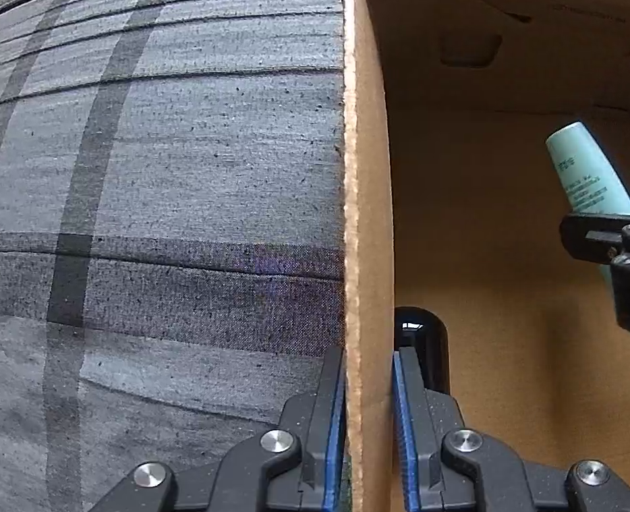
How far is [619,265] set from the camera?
0.081 meters

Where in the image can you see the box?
(367, 193)

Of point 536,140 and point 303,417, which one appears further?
point 536,140

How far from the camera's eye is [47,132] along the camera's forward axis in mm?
239

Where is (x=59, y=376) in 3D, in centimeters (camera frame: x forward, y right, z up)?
(20.2, -15.1, -6.8)

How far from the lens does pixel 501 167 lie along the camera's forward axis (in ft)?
0.650

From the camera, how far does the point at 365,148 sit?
4.07 inches

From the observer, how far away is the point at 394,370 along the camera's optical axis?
117 millimetres

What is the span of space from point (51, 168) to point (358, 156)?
0.232m

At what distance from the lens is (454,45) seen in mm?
164

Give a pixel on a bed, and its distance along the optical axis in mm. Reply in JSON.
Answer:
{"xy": [104, 125], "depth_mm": 234}

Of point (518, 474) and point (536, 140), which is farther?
point (536, 140)

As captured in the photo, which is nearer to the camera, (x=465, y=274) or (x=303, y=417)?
(x=303, y=417)

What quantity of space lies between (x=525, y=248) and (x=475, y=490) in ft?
0.504

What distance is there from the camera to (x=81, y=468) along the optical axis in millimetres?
190

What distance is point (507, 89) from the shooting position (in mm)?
188

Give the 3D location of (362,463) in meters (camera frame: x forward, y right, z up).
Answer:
(0.080, 0.009, -0.044)

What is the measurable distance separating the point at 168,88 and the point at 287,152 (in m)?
0.095

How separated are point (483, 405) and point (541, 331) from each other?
0.152 ft
